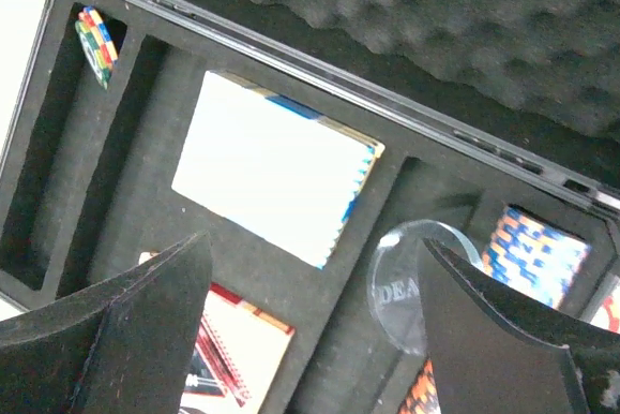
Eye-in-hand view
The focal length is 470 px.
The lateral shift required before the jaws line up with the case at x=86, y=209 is 5 in left.
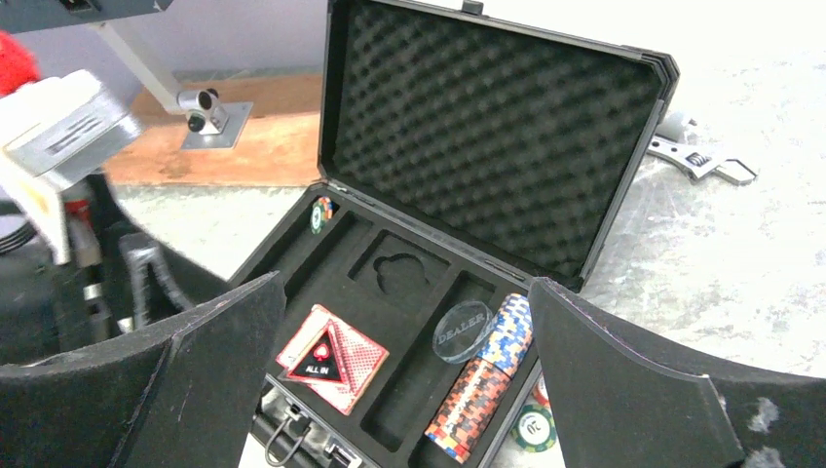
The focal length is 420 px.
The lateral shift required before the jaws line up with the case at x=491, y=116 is 3 in right.
